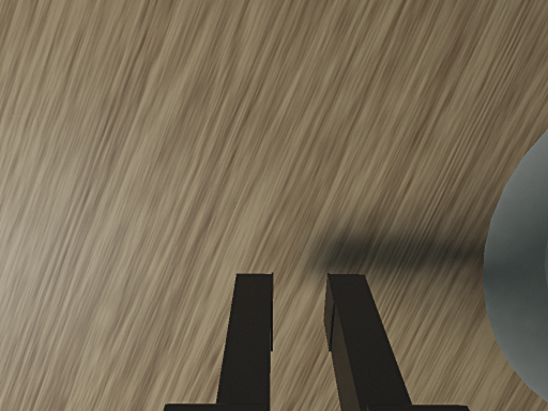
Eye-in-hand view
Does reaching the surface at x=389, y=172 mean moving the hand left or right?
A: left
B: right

B

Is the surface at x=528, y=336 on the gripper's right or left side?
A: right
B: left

A

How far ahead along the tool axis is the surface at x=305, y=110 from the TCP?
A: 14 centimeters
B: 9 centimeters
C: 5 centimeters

C

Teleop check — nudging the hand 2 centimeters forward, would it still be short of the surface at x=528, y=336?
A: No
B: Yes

A

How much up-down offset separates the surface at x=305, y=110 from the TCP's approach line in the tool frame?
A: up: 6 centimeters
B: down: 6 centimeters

A

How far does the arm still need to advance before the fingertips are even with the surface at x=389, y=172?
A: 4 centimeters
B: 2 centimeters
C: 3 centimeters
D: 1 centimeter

A

